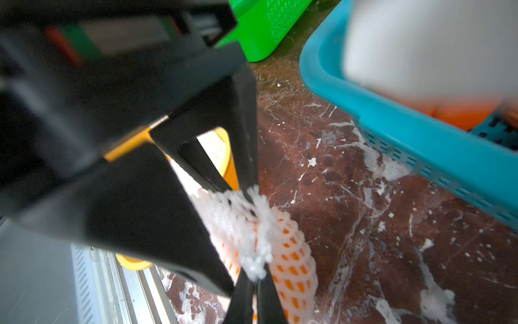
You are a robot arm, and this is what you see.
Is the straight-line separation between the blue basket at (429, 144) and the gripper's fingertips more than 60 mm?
yes
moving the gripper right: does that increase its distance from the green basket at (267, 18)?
no
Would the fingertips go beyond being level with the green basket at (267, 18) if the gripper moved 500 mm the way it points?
yes
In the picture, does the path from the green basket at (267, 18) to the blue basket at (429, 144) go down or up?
down
